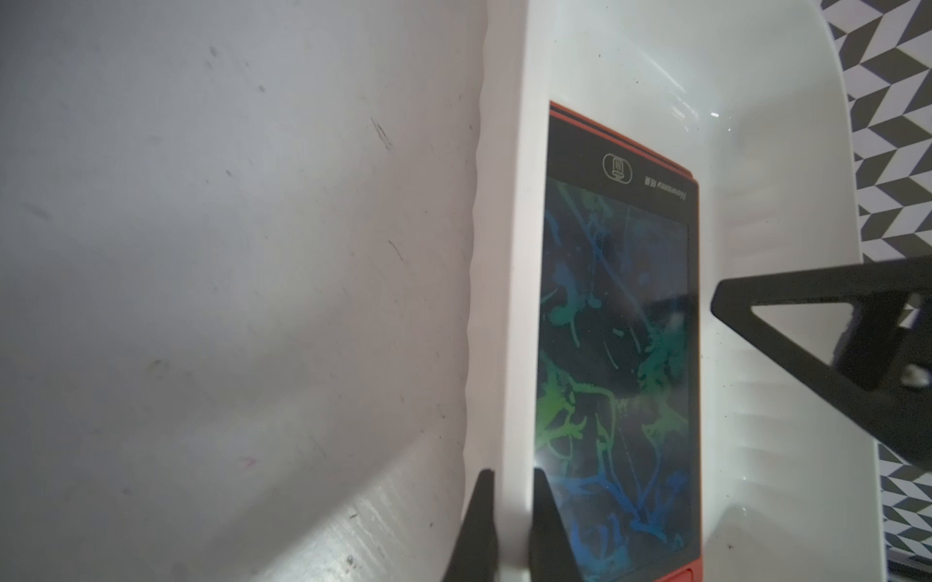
Prompt: how much further does the gripper need to advance to be level with the tablet @ [616, 431]
A rough figure will do.
Response: Roughly 4cm ahead of the tips.

Prompt: In which direction and by how much should the end effector translate sideways to align with the tablet @ [616, 431]? A rough figure will do.
Response: That's 6cm right.

